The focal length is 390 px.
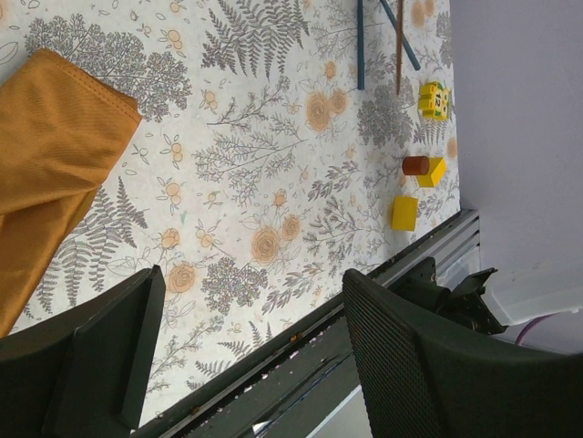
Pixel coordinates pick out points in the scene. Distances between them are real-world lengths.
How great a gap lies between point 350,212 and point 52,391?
0.483 metres

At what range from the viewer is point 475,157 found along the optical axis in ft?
2.640

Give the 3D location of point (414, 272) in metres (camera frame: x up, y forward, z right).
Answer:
(-0.087, 0.655, 0.197)

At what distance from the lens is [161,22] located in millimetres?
322

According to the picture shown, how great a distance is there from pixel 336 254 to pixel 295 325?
10.7cm

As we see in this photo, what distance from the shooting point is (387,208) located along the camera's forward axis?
0.597 m

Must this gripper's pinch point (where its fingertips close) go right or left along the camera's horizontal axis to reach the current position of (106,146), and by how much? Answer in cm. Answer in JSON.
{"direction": "left", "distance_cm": 11.9}

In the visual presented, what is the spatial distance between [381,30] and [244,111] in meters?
0.275

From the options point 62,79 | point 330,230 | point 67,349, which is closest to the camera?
point 67,349

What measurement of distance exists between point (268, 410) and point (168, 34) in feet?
1.331

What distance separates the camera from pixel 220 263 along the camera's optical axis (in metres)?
0.386

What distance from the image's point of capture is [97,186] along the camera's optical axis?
0.276 meters

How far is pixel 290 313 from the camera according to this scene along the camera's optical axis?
0.464 meters

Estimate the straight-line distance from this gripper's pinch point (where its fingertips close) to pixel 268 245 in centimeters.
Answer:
28.2

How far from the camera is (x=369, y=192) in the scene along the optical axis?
558 mm

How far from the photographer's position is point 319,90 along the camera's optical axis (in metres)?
0.469

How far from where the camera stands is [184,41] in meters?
0.338

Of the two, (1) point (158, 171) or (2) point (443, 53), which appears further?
(2) point (443, 53)

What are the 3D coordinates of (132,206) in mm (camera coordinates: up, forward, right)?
(10, 316, -133)

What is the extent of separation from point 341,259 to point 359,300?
40.3cm

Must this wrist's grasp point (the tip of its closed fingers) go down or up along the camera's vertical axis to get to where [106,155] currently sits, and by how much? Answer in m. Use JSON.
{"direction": "up", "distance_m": 0.067}

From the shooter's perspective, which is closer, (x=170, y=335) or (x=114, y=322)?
(x=114, y=322)

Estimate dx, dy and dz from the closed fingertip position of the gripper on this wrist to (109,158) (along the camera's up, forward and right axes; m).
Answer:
(0.065, 0.130, -0.119)

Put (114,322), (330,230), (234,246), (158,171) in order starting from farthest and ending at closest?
(330,230), (234,246), (158,171), (114,322)

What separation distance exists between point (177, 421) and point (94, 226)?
0.206 meters

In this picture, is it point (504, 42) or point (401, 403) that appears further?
point (504, 42)

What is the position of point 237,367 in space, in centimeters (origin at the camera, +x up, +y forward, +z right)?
(-15.9, 41.4, -5.8)
